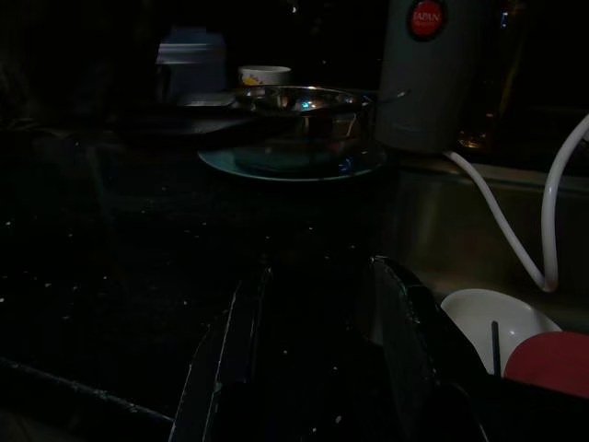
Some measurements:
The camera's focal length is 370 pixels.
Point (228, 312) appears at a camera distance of 0.091 m.
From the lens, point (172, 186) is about 0.379 m away.
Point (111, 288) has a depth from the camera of 0.228 m.
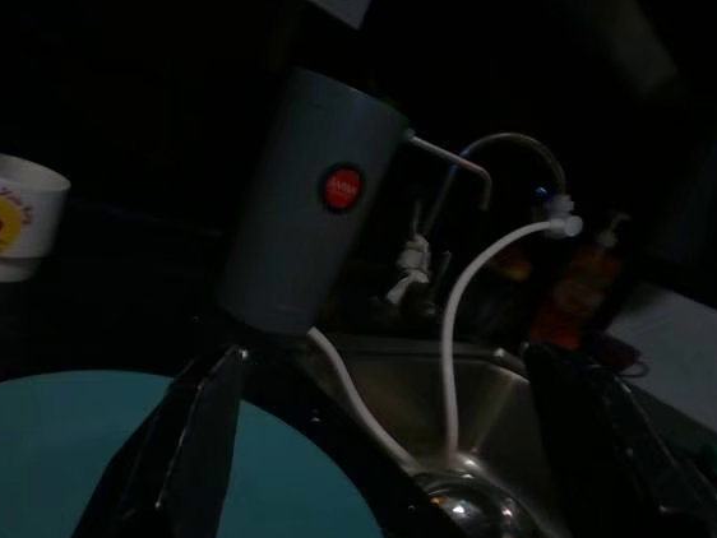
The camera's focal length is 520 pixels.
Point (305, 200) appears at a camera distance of 0.476 m.
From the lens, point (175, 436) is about 0.073 m away.
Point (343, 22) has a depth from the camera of 0.578 m.
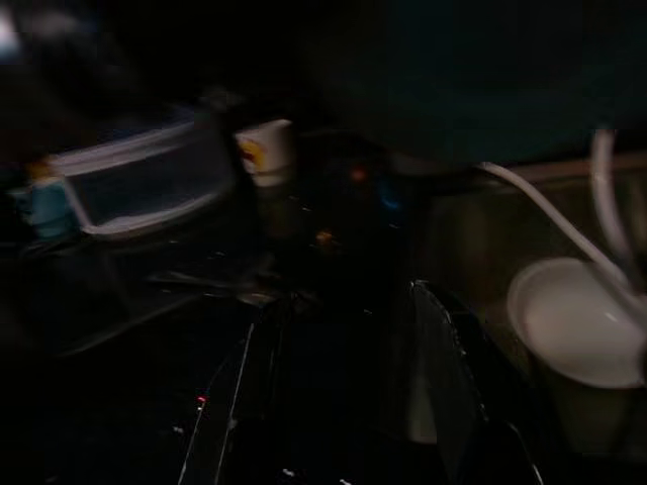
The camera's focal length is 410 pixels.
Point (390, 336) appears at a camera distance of 0.250 m.
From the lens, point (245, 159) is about 0.592 m away.
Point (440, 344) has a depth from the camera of 0.088 m.
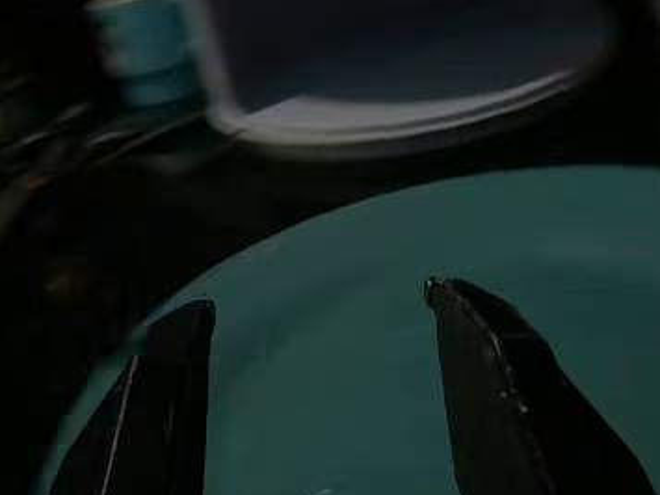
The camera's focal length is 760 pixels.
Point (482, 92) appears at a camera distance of 0.383 m.
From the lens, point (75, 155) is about 0.484 m away.
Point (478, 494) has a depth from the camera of 0.090 m.
